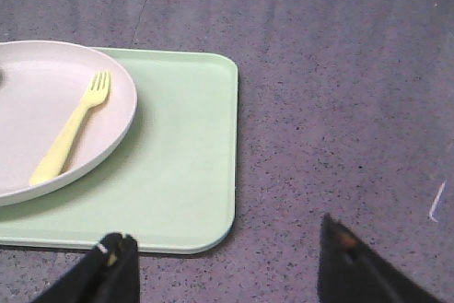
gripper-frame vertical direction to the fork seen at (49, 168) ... down
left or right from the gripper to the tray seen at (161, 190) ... left
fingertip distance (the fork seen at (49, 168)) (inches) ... 11.0
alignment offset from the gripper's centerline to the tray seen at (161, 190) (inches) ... 1.9 left, then 3.8 down
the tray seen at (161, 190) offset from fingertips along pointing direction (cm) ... 22.6
